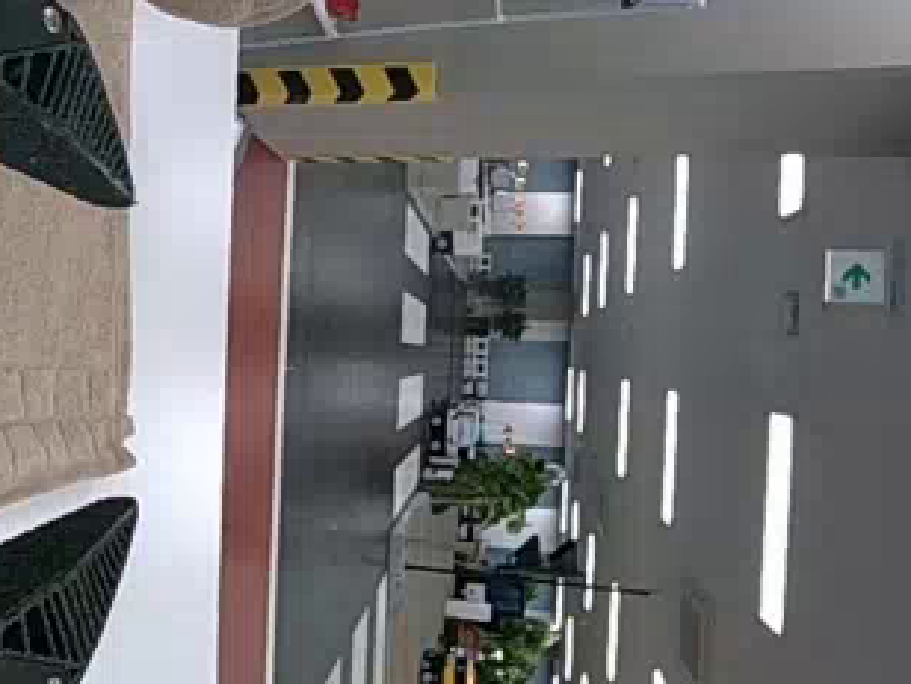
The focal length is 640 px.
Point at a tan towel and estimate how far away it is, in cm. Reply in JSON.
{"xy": [13, 253], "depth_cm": 32.5}
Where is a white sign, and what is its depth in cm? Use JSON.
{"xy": [853, 265], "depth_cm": 268.7}
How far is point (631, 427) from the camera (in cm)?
796.5
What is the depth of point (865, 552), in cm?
281.8
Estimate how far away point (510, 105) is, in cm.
223.5
